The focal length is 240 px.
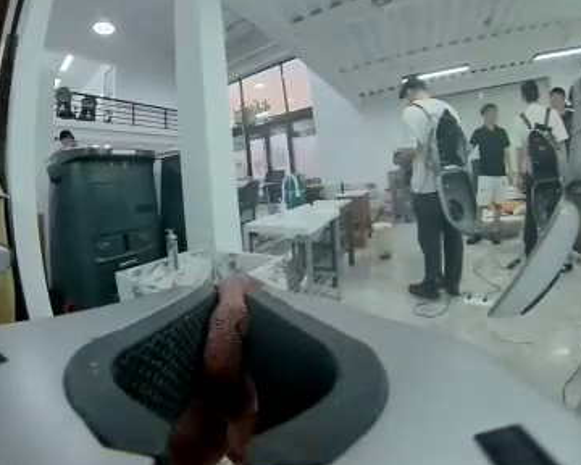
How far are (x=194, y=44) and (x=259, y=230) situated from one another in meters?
1.284

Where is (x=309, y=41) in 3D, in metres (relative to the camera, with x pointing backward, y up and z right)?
(-2.567, 2.401, 0.361)

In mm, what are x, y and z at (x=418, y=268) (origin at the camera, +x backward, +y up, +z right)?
(-2714, -433, 1397)

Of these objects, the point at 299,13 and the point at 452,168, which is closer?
the point at 452,168

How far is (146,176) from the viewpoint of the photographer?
1165mm

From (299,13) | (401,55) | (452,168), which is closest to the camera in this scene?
(452,168)

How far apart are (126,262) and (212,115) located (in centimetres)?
90.5

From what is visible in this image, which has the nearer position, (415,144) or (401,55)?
(415,144)

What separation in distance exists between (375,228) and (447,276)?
129.3 cm

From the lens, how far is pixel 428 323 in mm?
1756

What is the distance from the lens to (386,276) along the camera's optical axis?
8.697ft

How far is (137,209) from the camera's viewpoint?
113.2 centimetres

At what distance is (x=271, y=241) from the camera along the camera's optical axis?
6.600ft

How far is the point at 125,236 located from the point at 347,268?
8.033ft

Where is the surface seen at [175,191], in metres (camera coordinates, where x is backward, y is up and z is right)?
(-1.457, 0.247, -0.745)

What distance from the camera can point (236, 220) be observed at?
1383 millimetres

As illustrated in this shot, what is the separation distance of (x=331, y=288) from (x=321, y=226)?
99.1 centimetres

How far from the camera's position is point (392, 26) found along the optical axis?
250.7 centimetres

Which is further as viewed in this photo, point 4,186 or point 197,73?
point 197,73

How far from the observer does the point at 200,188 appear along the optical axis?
4.016ft

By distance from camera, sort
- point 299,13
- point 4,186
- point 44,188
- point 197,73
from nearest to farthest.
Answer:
point 4,186 → point 197,73 → point 44,188 → point 299,13

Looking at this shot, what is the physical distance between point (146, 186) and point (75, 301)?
2.307ft

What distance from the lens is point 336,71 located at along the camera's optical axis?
3699mm
